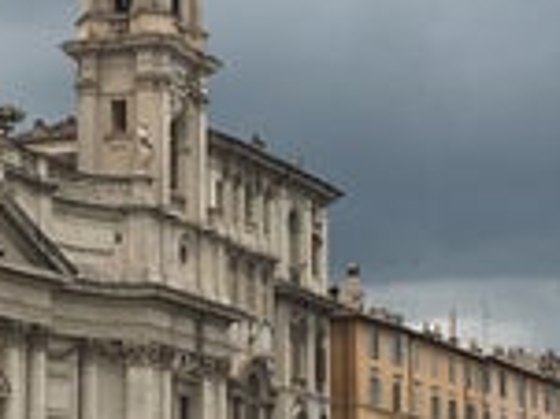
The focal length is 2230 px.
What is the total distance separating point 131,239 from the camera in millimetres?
60337

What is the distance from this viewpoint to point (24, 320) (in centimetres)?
5413

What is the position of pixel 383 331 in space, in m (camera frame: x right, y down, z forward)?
(3.61, 4.31, 79.31)

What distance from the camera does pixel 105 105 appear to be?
62812 millimetres

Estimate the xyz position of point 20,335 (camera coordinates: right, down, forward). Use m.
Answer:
(-6.33, 3.08, 54.25)

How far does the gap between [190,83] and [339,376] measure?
639 inches

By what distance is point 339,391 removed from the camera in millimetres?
76810

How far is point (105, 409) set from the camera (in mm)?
58651

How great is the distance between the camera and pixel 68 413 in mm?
56966

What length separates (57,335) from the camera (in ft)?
186

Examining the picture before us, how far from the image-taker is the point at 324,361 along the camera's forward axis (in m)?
75.6

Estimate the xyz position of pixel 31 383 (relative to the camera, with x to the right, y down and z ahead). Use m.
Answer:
(-6.11, 4.29, 54.67)

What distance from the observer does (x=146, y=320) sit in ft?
195
